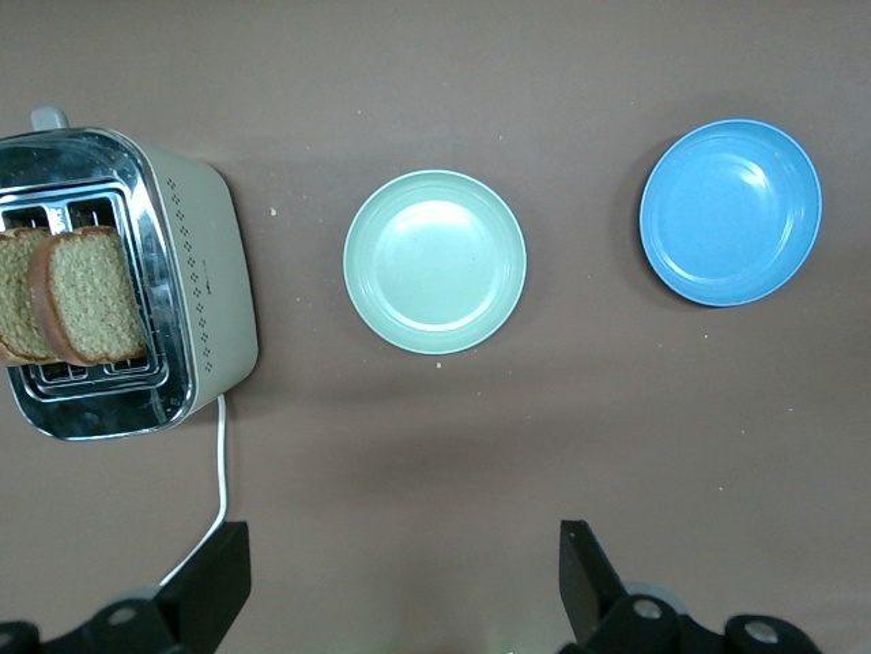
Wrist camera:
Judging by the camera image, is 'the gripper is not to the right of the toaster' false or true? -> false
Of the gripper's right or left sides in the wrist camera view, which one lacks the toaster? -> right
